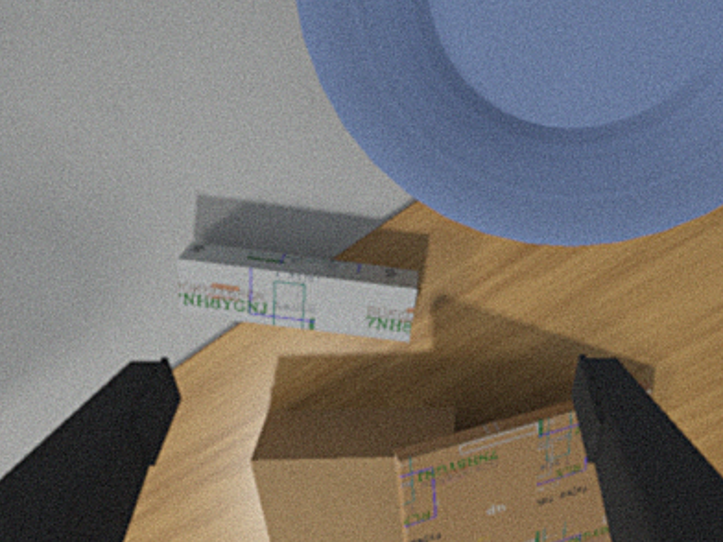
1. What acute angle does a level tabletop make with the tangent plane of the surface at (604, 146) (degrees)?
28°
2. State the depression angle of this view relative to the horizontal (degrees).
59°
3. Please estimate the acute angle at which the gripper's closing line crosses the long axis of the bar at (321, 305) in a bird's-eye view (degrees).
8°
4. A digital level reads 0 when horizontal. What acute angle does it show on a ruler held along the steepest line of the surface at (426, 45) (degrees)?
28°
